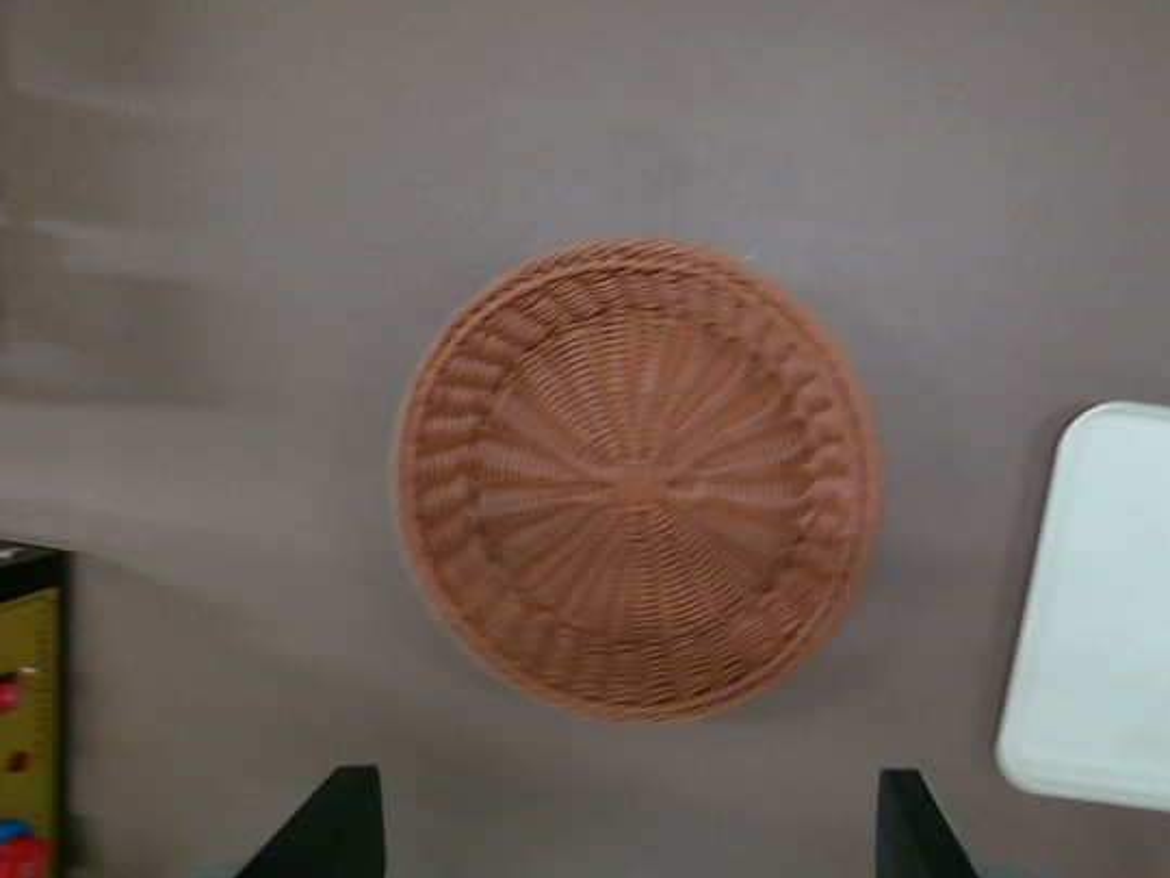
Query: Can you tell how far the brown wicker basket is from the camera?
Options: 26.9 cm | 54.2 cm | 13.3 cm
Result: 54.2 cm
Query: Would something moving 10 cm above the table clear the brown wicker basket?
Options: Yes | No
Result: Yes
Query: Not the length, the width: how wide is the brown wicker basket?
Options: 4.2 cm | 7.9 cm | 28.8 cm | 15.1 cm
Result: 28.8 cm
